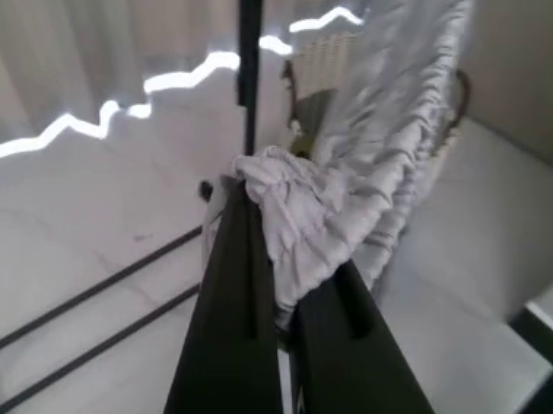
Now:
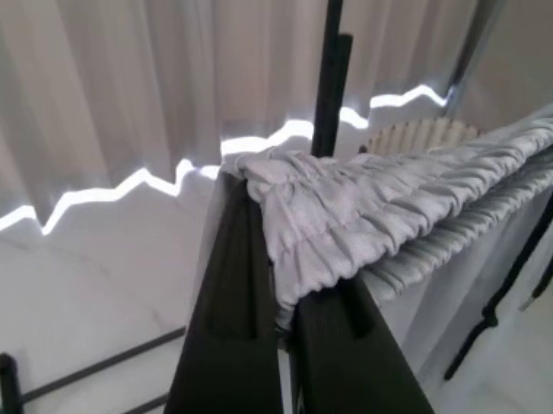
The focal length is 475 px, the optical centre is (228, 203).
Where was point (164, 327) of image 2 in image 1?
[111, 267]
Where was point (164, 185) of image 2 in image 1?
[89, 128]
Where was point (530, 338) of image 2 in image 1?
[451, 231]
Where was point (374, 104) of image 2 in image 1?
[294, 29]
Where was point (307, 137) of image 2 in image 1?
[231, 68]
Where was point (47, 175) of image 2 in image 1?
out of view
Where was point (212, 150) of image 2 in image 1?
[135, 89]
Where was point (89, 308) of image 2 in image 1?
[32, 260]
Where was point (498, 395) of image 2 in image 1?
[427, 284]
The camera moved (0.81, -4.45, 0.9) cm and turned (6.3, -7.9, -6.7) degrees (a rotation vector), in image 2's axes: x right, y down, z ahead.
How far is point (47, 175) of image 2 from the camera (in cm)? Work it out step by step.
Same point in image 1: out of view, so can't triangulate
Estimated depth ≈ 137.9 cm
